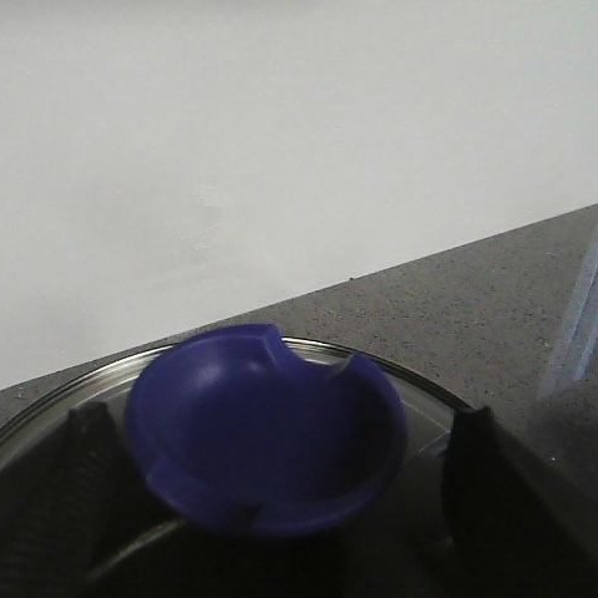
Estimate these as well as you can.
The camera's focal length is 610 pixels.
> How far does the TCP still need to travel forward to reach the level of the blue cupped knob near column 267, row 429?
The blue cupped knob near column 267, row 429 is 2.1 cm ahead.
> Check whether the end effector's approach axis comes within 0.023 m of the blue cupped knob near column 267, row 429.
Yes.
